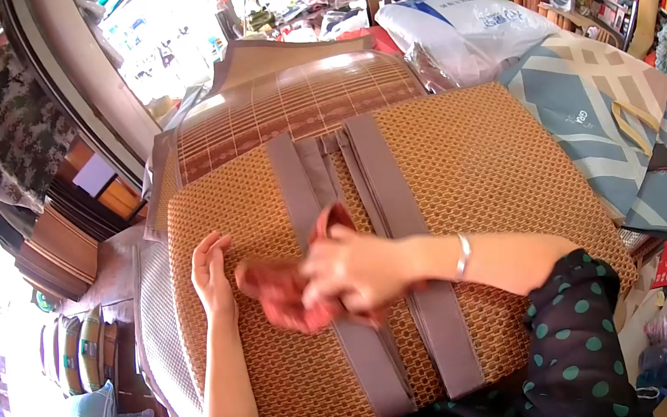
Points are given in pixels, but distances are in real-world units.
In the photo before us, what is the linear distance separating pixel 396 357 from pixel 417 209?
205 millimetres

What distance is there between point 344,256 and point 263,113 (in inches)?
16.03

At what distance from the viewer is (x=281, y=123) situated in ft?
1.869

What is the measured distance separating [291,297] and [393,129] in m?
0.329

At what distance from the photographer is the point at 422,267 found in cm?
29.9

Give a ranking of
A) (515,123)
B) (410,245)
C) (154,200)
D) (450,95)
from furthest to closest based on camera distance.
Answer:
(154,200) → (450,95) → (515,123) → (410,245)

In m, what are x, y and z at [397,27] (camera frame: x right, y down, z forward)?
(0.166, -0.509, 0.638)

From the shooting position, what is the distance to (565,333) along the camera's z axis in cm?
16.7

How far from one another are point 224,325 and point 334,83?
0.535 meters

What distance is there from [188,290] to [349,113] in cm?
46.5

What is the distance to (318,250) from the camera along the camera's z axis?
0.345 metres

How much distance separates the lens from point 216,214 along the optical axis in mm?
470

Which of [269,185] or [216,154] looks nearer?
[269,185]

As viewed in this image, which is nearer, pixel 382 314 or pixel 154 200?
pixel 382 314

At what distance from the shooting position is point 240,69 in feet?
2.525

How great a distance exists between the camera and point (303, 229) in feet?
1.361

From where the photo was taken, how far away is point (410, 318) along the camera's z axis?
328 millimetres

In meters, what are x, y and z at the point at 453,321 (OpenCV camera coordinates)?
(0.148, 0.142, 0.301)

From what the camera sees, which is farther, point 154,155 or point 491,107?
point 154,155

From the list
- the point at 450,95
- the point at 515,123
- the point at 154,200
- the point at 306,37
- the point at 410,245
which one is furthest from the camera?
the point at 306,37

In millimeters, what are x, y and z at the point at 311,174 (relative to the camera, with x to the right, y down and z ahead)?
(-37, -57, 462)

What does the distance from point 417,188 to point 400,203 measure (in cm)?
3.7

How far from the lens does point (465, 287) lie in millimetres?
316
